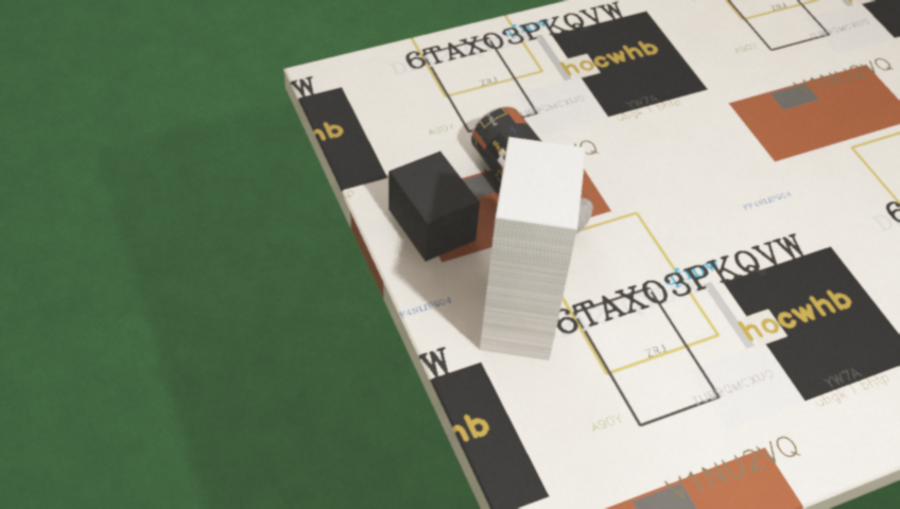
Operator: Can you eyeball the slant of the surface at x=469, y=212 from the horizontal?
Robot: about 89 deg
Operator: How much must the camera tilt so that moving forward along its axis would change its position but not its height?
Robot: about 52 deg
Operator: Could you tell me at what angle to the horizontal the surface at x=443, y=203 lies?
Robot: about 0 deg
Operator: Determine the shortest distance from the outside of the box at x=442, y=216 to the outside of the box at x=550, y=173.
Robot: about 38 millimeters
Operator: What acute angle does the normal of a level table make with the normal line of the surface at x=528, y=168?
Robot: about 0 deg
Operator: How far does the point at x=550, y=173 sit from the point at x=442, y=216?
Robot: about 150 millimeters
